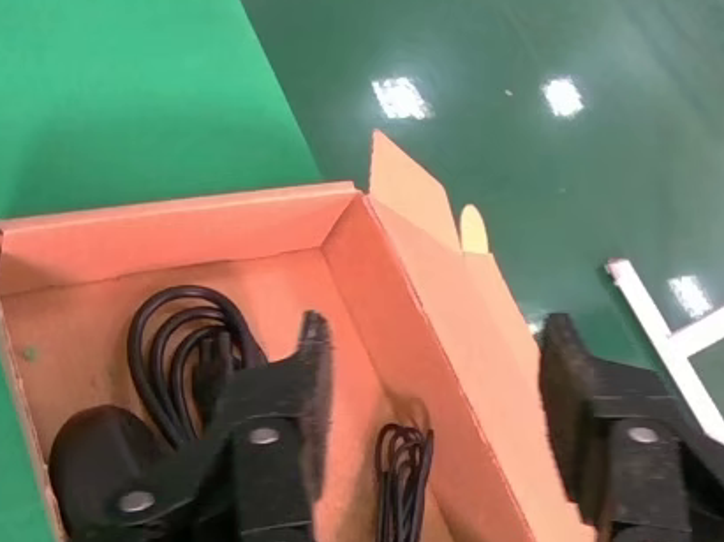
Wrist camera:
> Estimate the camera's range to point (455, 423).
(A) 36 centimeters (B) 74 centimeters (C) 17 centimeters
(A) 36 centimeters
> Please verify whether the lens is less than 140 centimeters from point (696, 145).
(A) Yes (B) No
(B) No
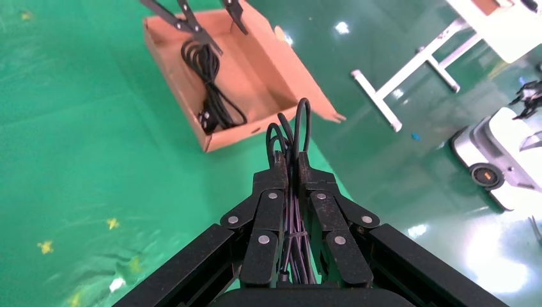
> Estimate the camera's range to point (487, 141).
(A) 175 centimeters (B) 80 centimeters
(A) 175 centimeters
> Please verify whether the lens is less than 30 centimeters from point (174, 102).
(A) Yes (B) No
(B) No
